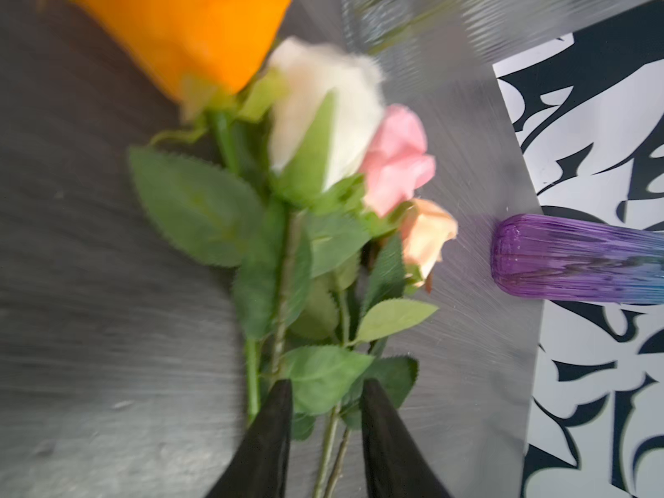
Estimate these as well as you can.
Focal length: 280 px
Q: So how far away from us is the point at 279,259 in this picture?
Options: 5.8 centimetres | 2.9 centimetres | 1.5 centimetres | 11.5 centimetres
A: 11.5 centimetres
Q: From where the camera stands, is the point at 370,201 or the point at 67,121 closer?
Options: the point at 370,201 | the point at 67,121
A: the point at 67,121
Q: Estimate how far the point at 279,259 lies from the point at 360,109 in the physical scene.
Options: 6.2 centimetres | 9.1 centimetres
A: 6.2 centimetres
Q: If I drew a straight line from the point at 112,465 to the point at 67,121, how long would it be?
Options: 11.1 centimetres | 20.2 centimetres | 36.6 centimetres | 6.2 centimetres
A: 11.1 centimetres
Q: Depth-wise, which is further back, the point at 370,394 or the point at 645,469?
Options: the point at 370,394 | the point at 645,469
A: the point at 645,469
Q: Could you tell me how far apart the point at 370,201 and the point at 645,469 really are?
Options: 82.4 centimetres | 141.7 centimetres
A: 82.4 centimetres
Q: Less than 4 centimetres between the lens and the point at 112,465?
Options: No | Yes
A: No
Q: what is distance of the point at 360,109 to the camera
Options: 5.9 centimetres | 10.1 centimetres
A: 10.1 centimetres
